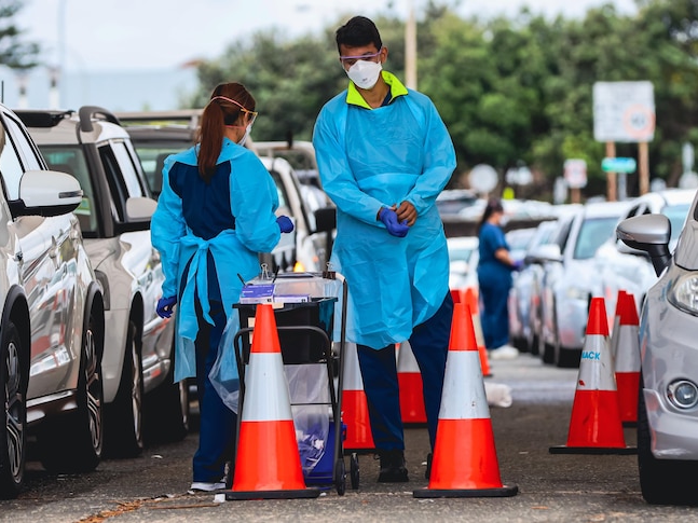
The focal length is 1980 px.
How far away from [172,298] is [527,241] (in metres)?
24.7

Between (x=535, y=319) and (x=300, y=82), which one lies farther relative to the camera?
(x=300, y=82)

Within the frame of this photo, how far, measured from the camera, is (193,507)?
25.6 feet

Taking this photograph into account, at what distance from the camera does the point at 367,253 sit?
28.9 ft

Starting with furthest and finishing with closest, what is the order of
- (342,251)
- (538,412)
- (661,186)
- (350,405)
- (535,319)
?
1. (661,186)
2. (535,319)
3. (538,412)
4. (350,405)
5. (342,251)

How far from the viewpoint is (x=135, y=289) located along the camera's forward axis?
35.8 feet

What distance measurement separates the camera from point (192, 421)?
14.0 meters

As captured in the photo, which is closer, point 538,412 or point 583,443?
point 583,443

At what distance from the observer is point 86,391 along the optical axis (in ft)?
32.4

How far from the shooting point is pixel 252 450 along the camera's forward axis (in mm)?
7681

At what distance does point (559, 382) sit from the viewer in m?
17.5

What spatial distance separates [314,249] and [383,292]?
22.6 ft

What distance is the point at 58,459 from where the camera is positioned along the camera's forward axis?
9918 millimetres

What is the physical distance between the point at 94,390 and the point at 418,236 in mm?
2219

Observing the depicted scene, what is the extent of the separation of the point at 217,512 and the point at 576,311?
12162 millimetres

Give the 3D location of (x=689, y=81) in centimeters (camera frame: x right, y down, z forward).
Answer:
(1169, -618, 6779)

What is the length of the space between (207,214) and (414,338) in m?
1.14

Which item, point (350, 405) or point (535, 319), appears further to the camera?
point (535, 319)

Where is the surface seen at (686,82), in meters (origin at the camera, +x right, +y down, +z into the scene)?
(11.59, -6.15, 67.86)

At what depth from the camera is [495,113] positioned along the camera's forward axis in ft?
247

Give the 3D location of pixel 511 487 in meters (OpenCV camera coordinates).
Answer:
(0.65, 0.90, 7.89)

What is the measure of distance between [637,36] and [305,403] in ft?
205

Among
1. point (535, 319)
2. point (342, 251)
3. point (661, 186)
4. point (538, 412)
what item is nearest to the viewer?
point (342, 251)
